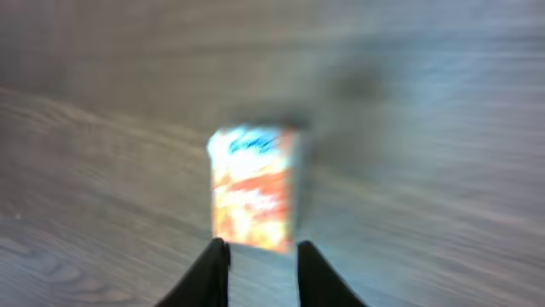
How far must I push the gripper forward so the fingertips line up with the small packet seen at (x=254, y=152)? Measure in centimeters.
approx. 6.7 cm
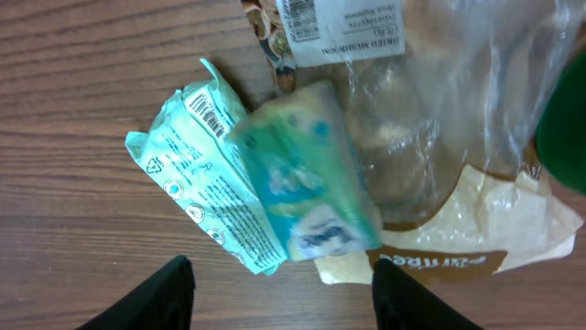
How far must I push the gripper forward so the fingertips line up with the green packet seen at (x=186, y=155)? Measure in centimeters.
approx. 8.3 cm
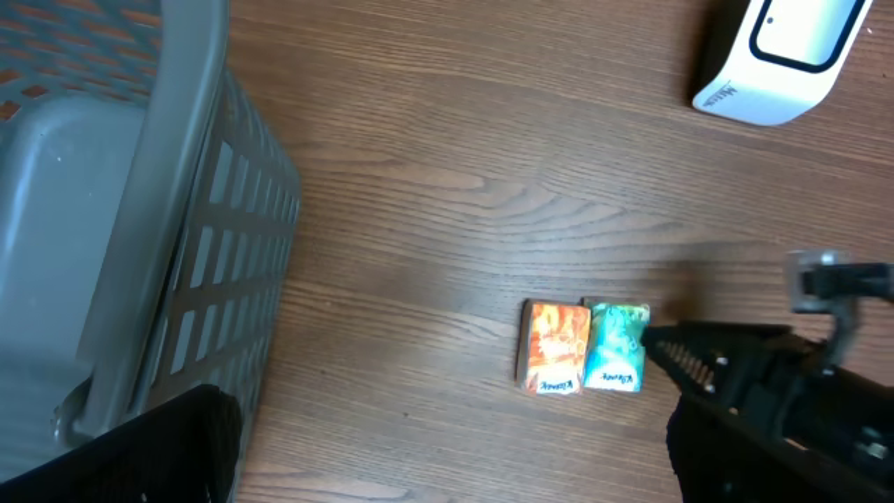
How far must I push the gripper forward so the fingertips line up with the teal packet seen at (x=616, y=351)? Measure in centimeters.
approx. 23.2 cm
